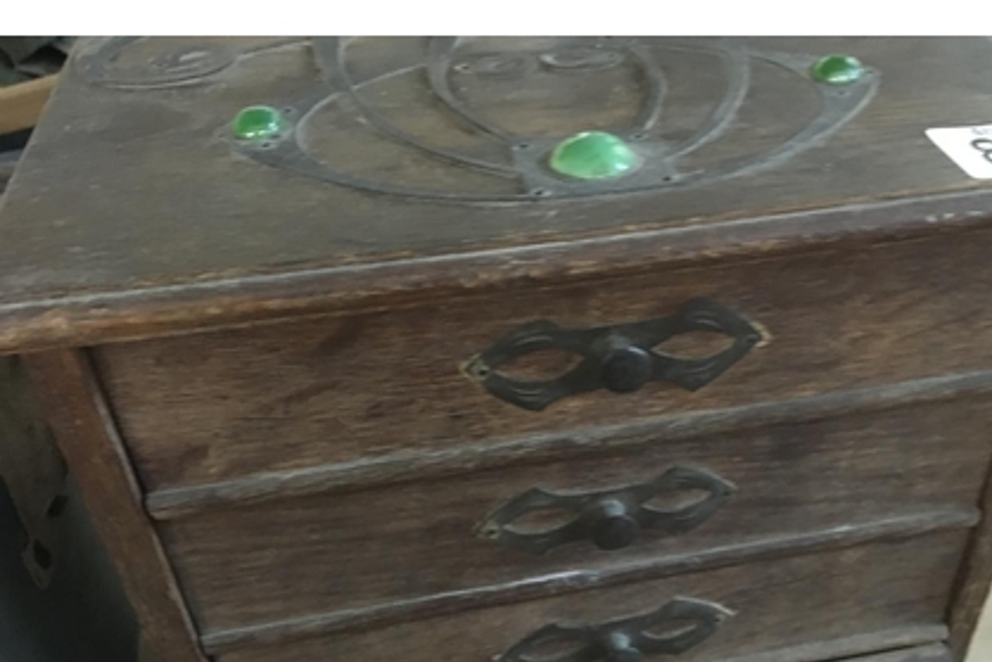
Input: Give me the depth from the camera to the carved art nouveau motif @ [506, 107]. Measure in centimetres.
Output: Somewhere near 50.0 centimetres.
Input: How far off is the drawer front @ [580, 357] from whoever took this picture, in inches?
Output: 18.3 inches or so.
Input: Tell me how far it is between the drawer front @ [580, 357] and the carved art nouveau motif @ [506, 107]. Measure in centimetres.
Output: approx 9.0 centimetres
